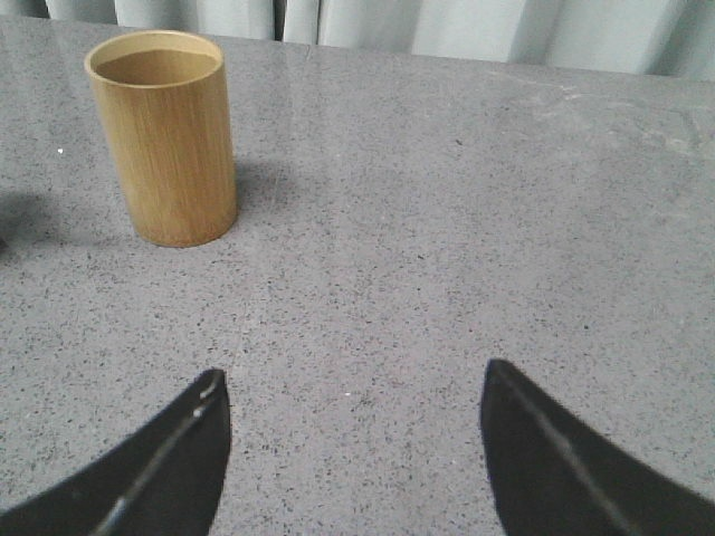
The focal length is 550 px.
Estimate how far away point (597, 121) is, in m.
0.592
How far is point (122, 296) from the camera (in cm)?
37.0
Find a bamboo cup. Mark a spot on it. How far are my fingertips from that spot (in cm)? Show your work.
Where the fingertips would meet: at (367, 406), depth ≈ 11.7 cm
Bamboo cup: at (182, 67), depth ≈ 37.8 cm
Forward = object depth - fingertip depth = 37.8 - 11.7 = 26.1 cm
Right of the fingertips ≈ -12.0 cm
Down from the fingertips ≈ -16.0 cm
Straight-line distance = √(forward² + right² + down²) = √(26.1² + (-12.0)² + (-16.0)²) = 32.9 cm
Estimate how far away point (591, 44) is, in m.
0.686
